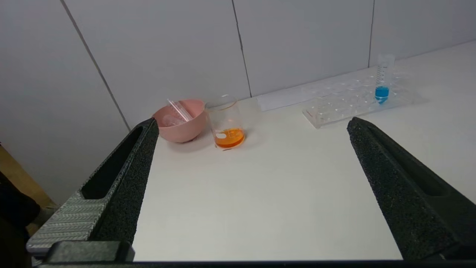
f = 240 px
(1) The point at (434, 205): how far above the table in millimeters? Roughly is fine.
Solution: 271 millimetres.
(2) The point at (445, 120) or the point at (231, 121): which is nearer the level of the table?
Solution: The point at (445, 120).
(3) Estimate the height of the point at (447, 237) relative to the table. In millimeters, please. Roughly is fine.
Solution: 270 millimetres.
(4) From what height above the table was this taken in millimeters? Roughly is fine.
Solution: 339 millimetres.
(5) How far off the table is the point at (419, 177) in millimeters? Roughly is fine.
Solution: 268 millimetres.
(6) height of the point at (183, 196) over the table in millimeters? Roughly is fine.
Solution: 0 millimetres.
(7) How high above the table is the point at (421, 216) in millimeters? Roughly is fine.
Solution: 267 millimetres.
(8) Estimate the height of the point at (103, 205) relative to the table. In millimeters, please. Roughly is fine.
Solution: 291 millimetres.
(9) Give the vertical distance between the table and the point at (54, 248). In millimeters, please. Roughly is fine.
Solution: 293 millimetres.
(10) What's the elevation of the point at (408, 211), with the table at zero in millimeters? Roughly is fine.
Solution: 263 millimetres.
